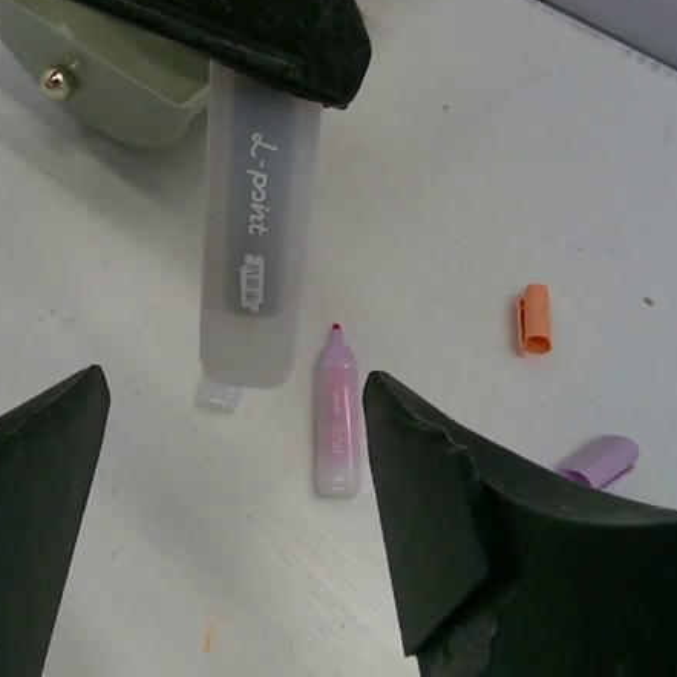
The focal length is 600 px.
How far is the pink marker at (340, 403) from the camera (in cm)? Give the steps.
Actual size ≈ 10.3 cm
Edges: (340, 323), (340, 497)
Size in the image = 497 − 323 = 174 px
Distance from the camera = focal length × actual size ÷ size in the image = 600 × 10.3 ÷ 174 = 35.5 cm
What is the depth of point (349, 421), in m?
0.337
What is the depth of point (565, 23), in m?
0.532
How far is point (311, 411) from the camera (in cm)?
35.0
